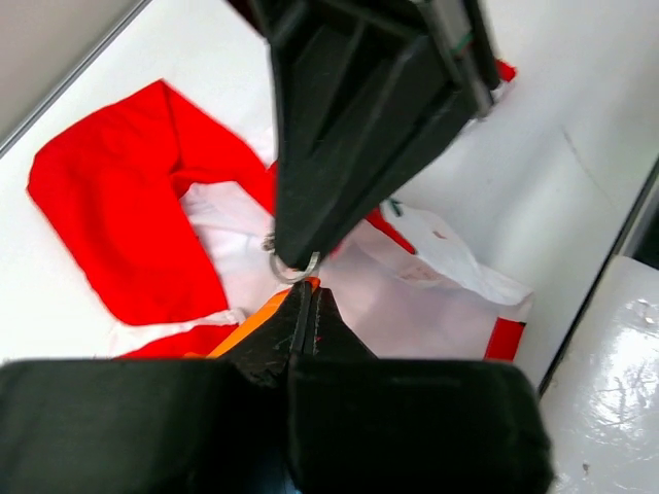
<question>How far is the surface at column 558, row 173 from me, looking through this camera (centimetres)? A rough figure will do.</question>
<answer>38 cm</answer>
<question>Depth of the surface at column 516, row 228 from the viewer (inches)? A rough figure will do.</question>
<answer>15 in</answer>
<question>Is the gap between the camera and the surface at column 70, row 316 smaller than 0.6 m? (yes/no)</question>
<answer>yes</answer>
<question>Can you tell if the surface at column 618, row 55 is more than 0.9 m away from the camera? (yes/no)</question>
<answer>no</answer>
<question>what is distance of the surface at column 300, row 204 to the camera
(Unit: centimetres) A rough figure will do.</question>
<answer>13 cm</answer>
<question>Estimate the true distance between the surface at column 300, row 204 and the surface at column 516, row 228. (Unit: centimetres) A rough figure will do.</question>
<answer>30 cm</answer>
